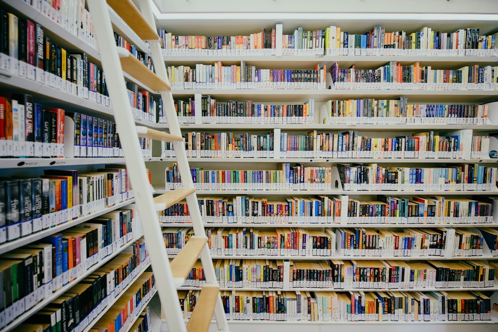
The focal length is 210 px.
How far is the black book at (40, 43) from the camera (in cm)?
97.8
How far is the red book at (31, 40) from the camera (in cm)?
93.4
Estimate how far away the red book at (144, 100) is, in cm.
199.9
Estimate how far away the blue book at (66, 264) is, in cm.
109.7
